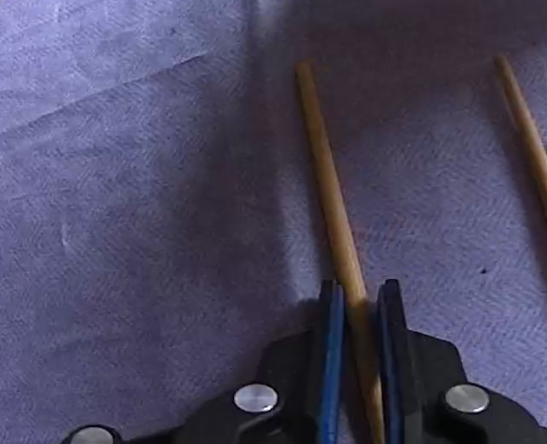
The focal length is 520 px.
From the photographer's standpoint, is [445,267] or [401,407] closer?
[401,407]

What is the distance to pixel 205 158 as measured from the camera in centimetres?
14.7

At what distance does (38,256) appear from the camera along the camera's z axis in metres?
0.154

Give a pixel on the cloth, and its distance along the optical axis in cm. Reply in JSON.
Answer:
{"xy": [65, 141], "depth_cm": 16.0}

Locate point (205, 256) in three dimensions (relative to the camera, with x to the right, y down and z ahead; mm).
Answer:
(-19, 9, 141)

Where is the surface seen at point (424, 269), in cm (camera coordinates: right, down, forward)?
(3.8, 1.2, 12.8)

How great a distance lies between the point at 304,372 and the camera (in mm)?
93

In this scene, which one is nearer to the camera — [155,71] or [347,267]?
[347,267]

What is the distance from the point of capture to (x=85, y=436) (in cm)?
7.5

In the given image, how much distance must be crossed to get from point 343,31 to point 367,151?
39 mm

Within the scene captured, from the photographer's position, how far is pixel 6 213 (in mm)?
160

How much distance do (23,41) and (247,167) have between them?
109mm

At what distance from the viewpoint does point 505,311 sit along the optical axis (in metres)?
0.121

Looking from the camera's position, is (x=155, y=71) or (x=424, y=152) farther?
(x=155, y=71)

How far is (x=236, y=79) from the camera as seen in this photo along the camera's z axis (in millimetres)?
150

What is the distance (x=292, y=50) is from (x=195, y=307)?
0.078 m

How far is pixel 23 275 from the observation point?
0.506 feet

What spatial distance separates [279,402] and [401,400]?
20mm
